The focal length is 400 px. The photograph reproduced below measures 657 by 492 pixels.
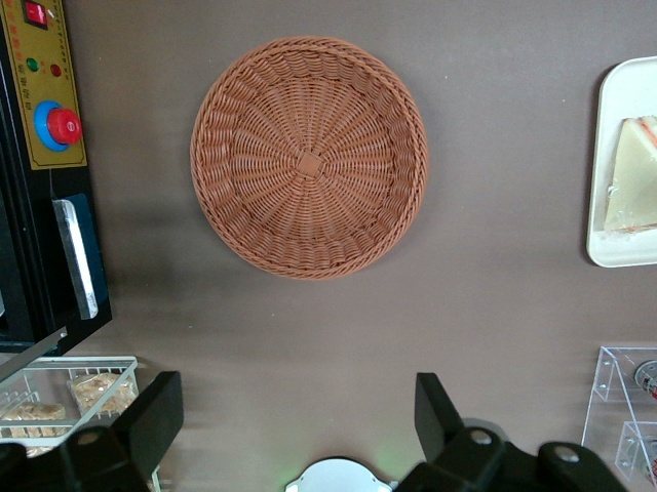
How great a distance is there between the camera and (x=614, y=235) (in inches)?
21.26

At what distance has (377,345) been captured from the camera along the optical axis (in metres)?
0.616

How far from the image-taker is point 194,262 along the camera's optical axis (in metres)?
0.592

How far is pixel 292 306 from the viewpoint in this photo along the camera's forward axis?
604mm

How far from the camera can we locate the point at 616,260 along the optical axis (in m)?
0.548

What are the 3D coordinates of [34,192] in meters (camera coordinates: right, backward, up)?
(-0.328, -0.437, 0.066)

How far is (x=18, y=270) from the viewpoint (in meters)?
0.427

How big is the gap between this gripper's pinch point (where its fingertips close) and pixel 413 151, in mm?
374

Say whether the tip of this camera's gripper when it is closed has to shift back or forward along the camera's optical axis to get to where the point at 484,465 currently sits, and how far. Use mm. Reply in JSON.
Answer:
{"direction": "back", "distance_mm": 70}

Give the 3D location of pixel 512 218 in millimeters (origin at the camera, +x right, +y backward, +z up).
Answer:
(249, -545, 45)

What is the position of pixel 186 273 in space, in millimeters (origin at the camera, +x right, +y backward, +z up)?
(-218, -598, -33)

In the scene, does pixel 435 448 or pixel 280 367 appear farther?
pixel 280 367

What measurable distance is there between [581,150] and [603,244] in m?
0.135

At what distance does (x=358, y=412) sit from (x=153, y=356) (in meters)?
0.348

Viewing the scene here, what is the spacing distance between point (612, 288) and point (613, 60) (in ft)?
0.995

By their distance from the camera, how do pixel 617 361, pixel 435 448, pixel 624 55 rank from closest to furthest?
pixel 435 448, pixel 624 55, pixel 617 361

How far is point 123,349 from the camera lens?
644mm

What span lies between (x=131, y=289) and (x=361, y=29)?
495 mm

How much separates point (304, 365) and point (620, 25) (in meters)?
0.614

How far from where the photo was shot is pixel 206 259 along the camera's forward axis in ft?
1.934

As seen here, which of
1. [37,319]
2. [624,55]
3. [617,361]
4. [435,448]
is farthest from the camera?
[617,361]

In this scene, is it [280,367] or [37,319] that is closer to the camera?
[37,319]

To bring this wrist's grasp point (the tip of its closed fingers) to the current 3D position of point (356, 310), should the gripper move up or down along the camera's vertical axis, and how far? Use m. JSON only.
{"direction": "down", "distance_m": 0.036}

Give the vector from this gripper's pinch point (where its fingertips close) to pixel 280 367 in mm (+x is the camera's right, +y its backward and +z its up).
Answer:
(-69, -475, -134)

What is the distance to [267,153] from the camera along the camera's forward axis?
0.526 m

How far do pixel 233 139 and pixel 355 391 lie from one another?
427mm
